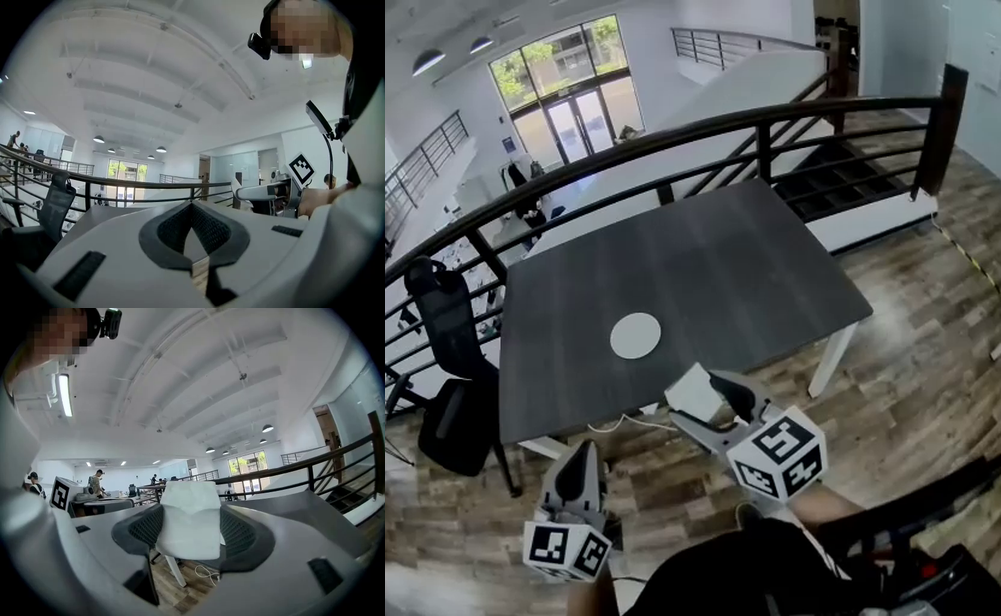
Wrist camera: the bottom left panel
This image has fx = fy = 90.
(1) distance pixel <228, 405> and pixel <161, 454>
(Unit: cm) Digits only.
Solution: 411.3
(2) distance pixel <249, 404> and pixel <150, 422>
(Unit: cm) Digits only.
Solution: 479.3
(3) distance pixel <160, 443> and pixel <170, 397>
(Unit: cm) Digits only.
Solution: 248.8
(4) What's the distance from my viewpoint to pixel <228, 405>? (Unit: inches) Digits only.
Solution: 144.6
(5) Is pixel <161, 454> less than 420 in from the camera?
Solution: yes
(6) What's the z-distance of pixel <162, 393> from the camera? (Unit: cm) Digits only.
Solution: 250.4
